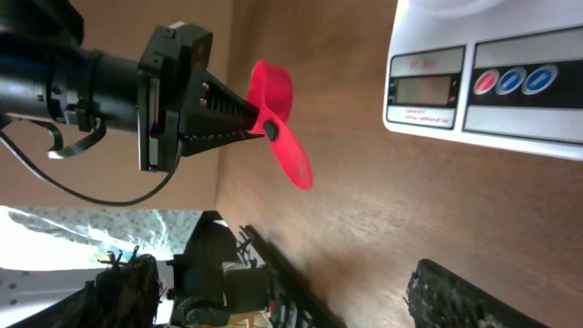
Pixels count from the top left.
With depth held fixed, what translation aligns the gripper with the scale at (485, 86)? (Unit: cm) Answer: right 12 centimeters / up 4 centimeters
Distance from the jaw tips to the scale along the approach axis? (Unit: cm) Answer: 11 centimeters
